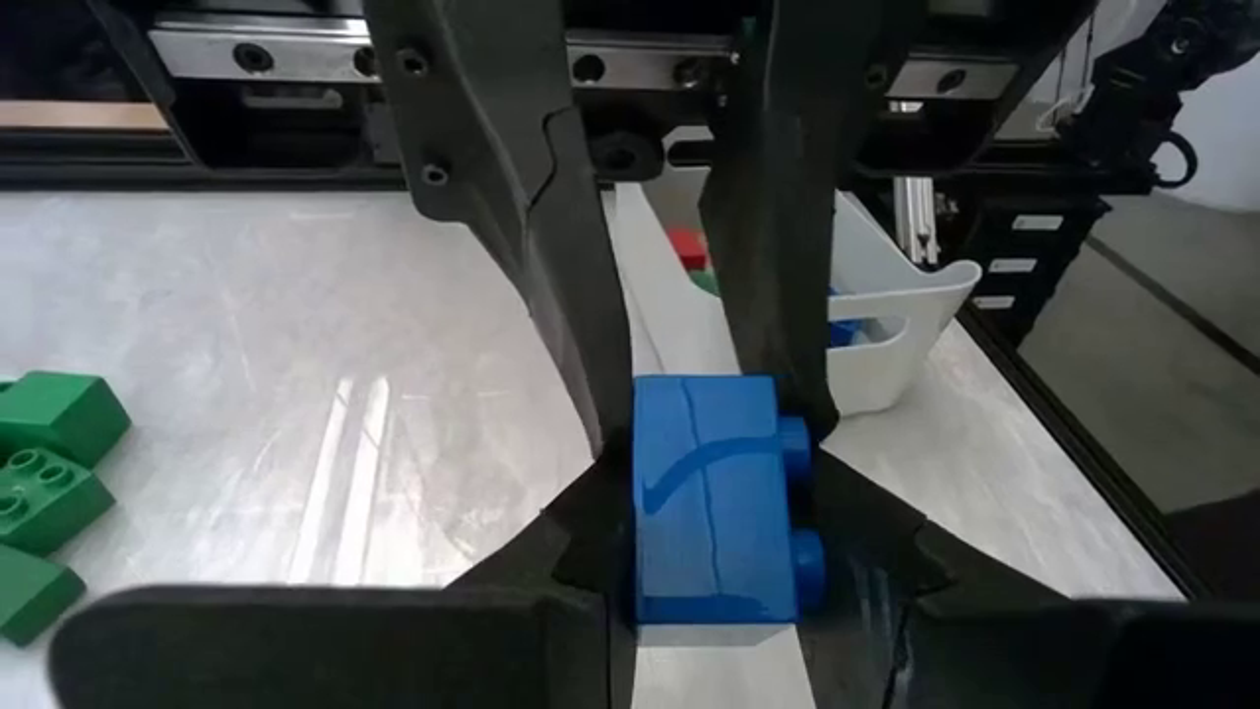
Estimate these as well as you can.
If a ripple spread out evenly in all directions from the camera, which object would it pass first, the long green block at (42, 587) or the small blue block at (715, 570)? Answer: The small blue block
To switch this shot from landscape to portrait, suppose you rotate it a quarter turn to the right, clockwise. Would the small blue block at (715, 570) then sit above or below the long green block at (42, 587)? Answer: Below
If one person said the small blue block at (715, 570) is left of the long green block at (42, 587) and another said the long green block at (42, 587) is left of the small blue block at (715, 570), which claim would be right, the first claim or the second claim? Answer: The second claim
Would a student be correct in claiming the camera is closer to the small blue block at (715, 570) than to the long green block at (42, 587)? Answer: Yes
